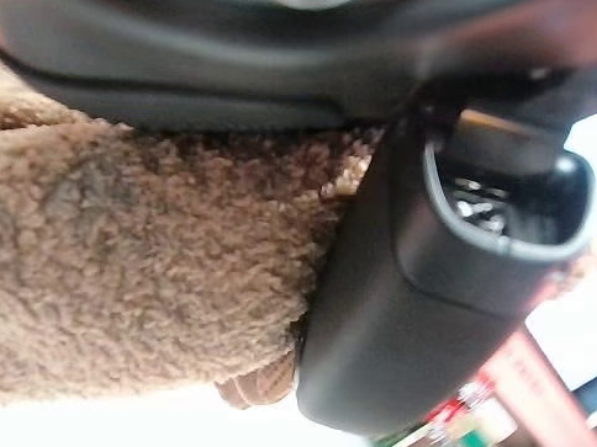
I want to know how far point (239, 134) is from the camera. Measure in mm. Answer in JSON. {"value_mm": 73}
I want to know how far point (334, 122) is from the camera. Measure in mm. Answer in JSON. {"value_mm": 69}
I want to know how far point (142, 297) is from the camera. Measure in mm. Answer in JSON. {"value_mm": 71}
I want to know how far point (359, 251) is from the camera. Measure in mm. Answer in JSON. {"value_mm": 65}
I want to know how far point (227, 137) is from the camera. Measure in mm. Answer in JSON. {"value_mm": 73}
I want to know how far point (61, 378) is from the camera. Measure in mm. Answer in JSON. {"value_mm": 79}
Checking: how far is point (384, 202) from my camera right now, in mm? Answer in JSON. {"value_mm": 61}
